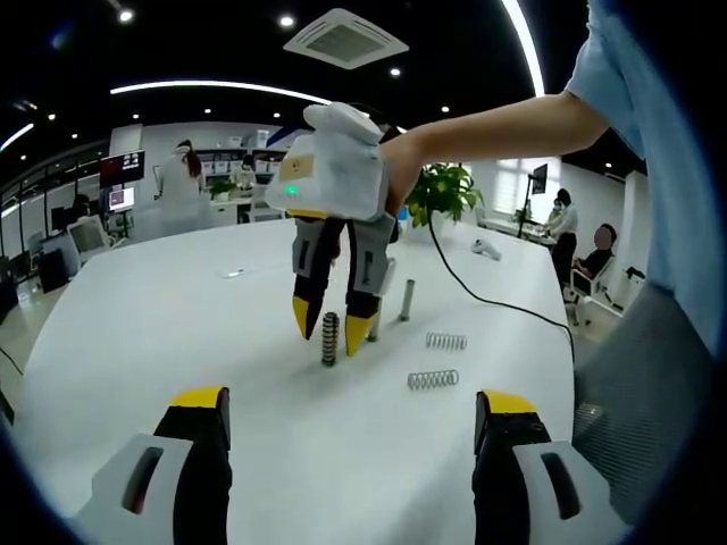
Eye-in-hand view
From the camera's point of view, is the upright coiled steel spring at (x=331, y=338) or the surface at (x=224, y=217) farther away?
The surface at (x=224, y=217).

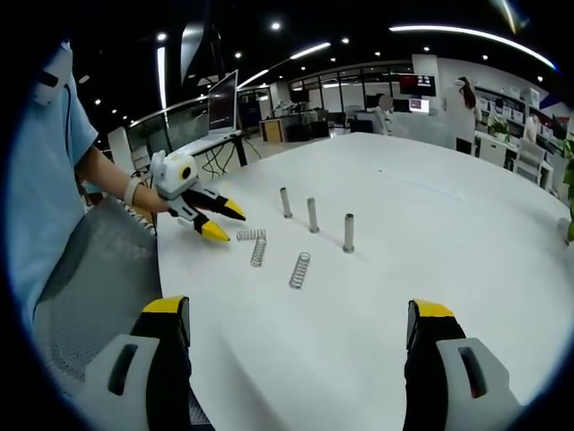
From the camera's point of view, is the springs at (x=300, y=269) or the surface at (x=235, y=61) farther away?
The surface at (x=235, y=61).

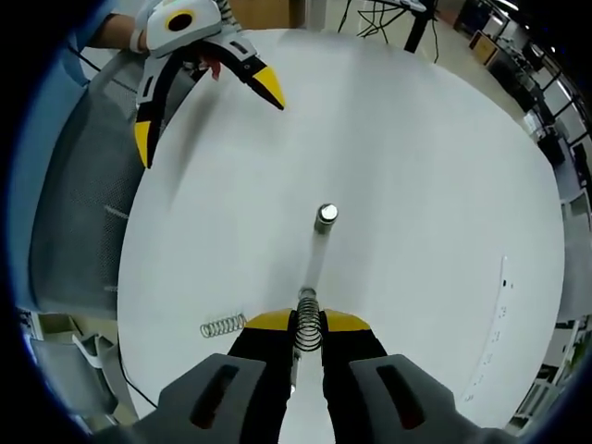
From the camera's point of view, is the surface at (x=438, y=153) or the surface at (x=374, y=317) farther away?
The surface at (x=438, y=153).

